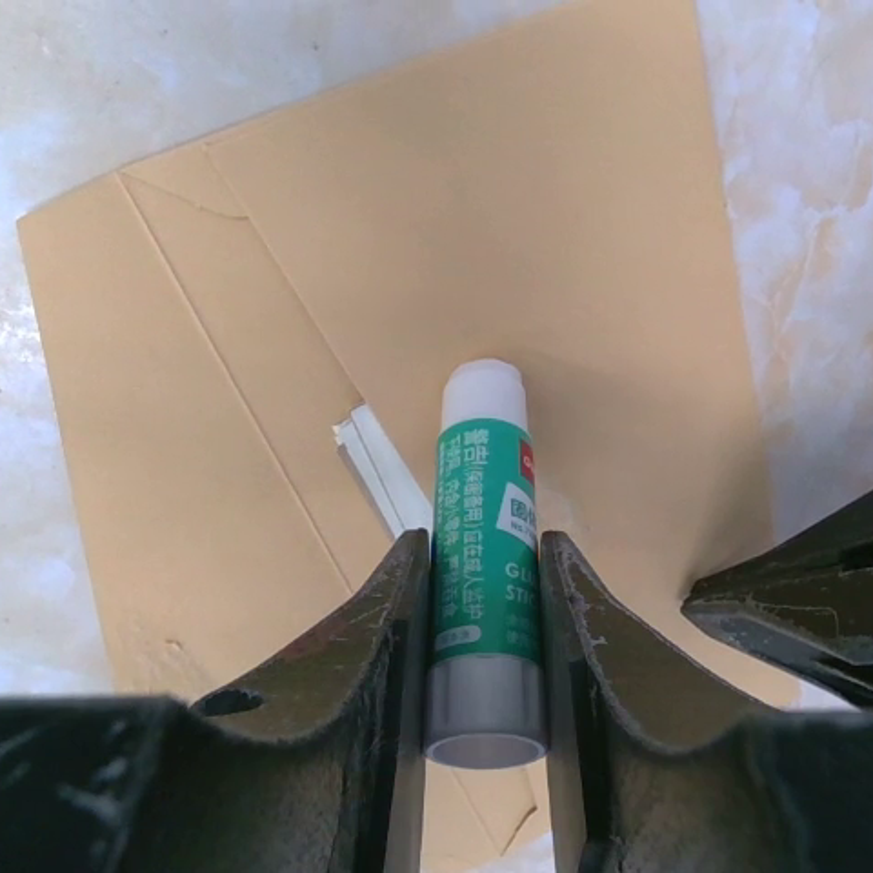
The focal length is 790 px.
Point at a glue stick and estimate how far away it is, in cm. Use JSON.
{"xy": [486, 735], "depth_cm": 11.0}
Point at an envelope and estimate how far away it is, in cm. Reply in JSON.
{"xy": [461, 213], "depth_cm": 15.5}
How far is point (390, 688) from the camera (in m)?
0.085
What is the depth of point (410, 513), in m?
0.179
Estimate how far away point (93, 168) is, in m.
0.133
